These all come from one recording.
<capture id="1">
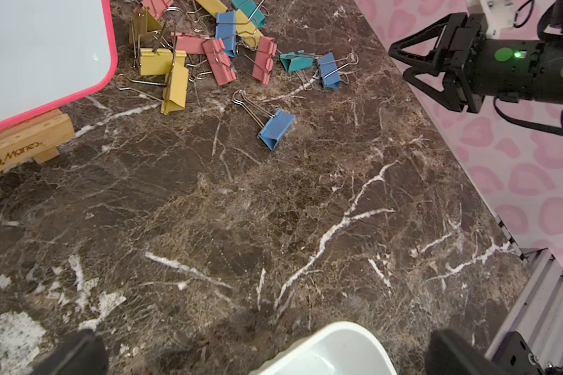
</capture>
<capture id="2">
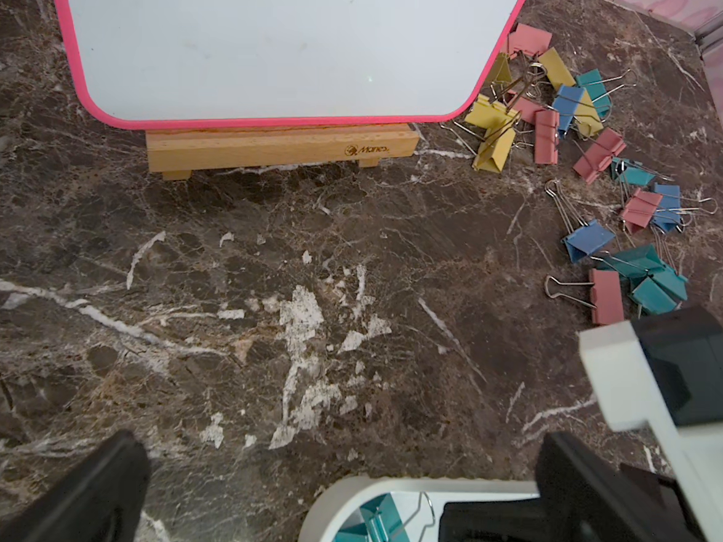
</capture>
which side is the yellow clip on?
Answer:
right
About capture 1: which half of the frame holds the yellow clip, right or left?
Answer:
left
